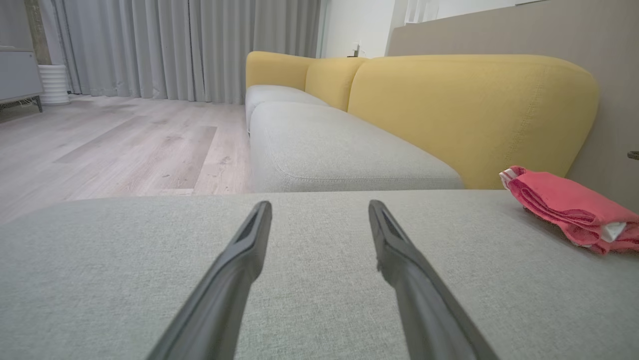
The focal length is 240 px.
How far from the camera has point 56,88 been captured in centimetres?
213.3

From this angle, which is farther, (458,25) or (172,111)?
(172,111)

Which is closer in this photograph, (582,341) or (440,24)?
(582,341)

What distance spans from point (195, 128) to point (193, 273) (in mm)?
2110

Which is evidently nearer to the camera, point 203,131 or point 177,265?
point 177,265

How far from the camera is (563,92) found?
1.897 ft

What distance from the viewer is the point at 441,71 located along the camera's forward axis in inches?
33.59

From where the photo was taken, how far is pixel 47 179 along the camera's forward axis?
1.016m

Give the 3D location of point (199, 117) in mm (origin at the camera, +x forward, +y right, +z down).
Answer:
(2361, -1162, -709)

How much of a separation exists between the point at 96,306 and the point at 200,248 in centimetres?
8.7

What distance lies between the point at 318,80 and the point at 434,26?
1.070m

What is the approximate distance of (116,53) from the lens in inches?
106.72

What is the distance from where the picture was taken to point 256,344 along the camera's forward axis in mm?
162

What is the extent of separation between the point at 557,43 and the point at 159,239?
1.183 metres

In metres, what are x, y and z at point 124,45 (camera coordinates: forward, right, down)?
(2.707, -2.251, -1.674)

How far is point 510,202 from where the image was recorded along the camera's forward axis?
44.3 cm

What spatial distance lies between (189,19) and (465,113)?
3.338 metres

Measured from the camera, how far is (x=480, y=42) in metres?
1.018

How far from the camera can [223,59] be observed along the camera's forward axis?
3.064m

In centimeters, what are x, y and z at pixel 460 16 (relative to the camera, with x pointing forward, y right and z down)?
(111.1, 66.3, -81.8)

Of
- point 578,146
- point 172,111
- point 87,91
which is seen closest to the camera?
point 578,146

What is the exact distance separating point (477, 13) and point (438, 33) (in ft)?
0.784

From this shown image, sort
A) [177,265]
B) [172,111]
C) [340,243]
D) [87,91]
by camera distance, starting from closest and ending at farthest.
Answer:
[177,265]
[340,243]
[172,111]
[87,91]
